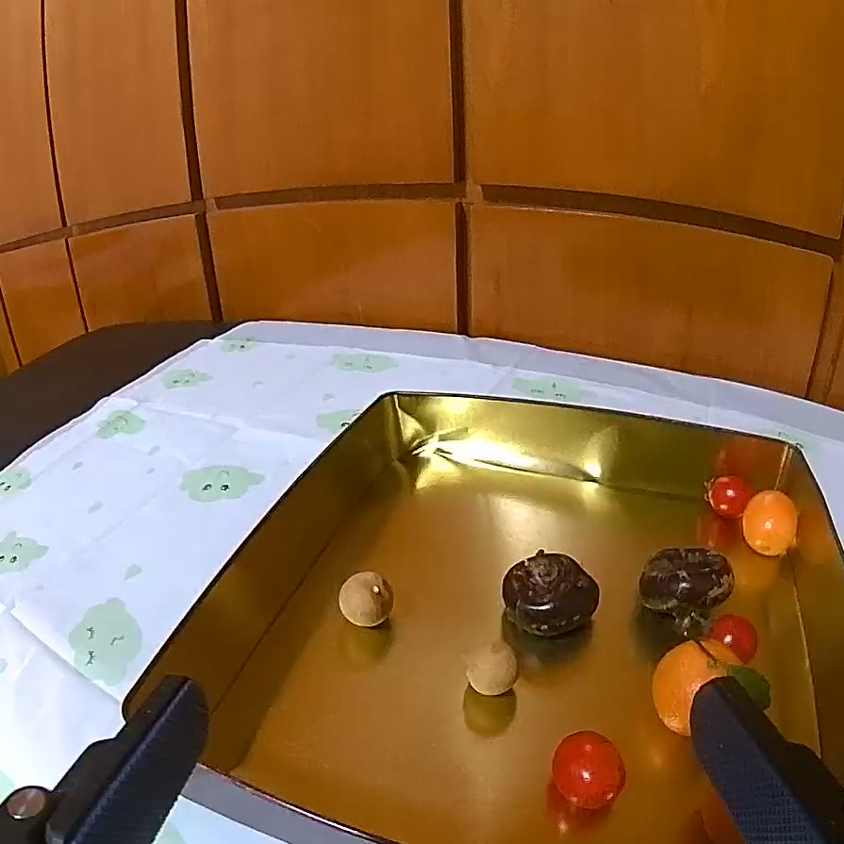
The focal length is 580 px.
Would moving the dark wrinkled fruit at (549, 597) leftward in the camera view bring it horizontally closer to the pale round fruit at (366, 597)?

Yes.

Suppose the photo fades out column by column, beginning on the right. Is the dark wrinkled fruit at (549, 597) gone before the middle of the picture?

Yes.

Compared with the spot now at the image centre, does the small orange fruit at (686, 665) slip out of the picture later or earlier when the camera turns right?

Later.

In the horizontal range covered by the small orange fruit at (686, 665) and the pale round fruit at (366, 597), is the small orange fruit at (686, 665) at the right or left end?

Right.

